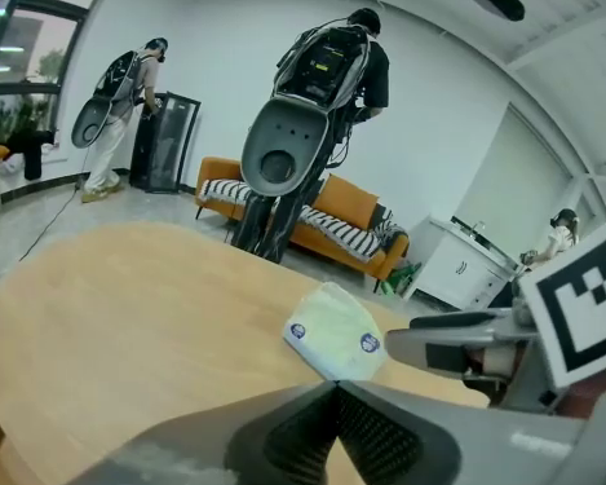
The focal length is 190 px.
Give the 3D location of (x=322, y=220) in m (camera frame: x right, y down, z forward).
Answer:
(0.134, -0.157, 1.384)

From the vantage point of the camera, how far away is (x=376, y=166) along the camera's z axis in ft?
5.670

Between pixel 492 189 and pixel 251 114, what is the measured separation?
8.471ft

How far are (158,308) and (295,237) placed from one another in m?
1.181

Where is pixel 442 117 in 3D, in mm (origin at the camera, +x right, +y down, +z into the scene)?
(1227, -1238, 1444)

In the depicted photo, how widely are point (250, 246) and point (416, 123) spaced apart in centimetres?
178.3

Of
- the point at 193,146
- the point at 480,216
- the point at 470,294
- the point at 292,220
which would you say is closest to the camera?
the point at 292,220

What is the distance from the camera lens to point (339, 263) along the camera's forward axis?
5.736 ft

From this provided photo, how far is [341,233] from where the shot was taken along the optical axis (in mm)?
1359

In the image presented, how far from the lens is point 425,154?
1583 mm

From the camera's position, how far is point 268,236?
1.118m

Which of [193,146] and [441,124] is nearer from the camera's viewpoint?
[441,124]

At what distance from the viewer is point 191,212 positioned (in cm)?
174.3

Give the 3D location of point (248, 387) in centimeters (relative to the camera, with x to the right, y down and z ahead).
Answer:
(-6.9, 16.4, 18.7)

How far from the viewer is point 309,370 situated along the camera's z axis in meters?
0.229

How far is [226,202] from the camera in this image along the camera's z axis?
1440 mm

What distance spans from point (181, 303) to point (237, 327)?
9.5 cm

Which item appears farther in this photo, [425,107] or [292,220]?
[425,107]

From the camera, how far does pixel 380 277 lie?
4.510ft

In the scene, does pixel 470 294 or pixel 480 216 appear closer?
pixel 470 294

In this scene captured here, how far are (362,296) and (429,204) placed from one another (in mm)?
1173

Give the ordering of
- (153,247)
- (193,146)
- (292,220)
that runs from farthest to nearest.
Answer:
(193,146) > (292,220) > (153,247)

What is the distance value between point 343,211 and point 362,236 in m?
0.315
